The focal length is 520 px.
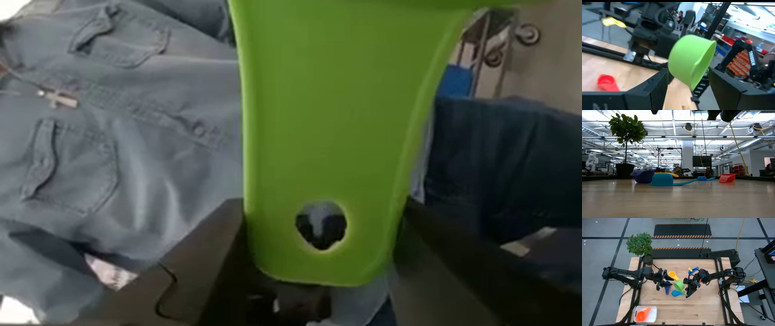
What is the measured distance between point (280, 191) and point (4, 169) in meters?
0.59

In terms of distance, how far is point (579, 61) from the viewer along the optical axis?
2423 mm

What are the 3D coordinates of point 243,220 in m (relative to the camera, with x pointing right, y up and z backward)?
(-0.009, -0.010, -0.093)

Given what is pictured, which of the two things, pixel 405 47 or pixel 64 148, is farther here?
pixel 64 148

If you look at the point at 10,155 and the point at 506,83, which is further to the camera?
the point at 506,83

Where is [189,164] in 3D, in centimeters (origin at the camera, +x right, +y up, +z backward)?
(-11.8, -0.1, -59.5)

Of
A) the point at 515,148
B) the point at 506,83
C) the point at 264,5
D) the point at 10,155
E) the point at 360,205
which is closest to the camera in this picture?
the point at 264,5

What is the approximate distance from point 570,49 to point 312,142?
2839 mm

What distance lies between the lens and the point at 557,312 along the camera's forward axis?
0.06m

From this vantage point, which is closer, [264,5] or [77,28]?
[264,5]

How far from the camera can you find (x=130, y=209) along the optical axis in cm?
59.6

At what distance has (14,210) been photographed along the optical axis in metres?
0.59

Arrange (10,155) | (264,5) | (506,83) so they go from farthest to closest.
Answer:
(506,83) → (10,155) → (264,5)

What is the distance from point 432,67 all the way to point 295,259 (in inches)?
1.90

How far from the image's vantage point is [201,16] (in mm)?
676

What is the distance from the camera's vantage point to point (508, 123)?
79.7 cm

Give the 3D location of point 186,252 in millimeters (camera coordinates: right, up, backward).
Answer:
(-16, -13, -77)

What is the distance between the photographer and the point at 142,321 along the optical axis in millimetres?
58

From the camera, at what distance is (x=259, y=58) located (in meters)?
0.08

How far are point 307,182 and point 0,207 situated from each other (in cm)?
59.8

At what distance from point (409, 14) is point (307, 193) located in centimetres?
3.8

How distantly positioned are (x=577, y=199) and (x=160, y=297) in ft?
2.77

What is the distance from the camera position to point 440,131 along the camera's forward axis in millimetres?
794
